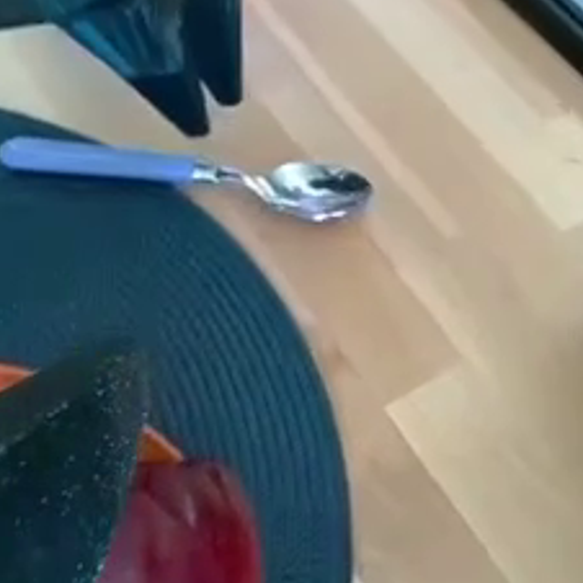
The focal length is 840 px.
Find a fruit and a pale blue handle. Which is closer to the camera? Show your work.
Fruit: at (187, 573), depth ≈ 21.6 cm
Pale blue handle: at (94, 161), depth ≈ 36.8 cm
Depths: 21.6 < 36.8
Answer: fruit
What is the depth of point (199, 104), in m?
0.338
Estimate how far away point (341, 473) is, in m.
0.318
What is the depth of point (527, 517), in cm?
32.7
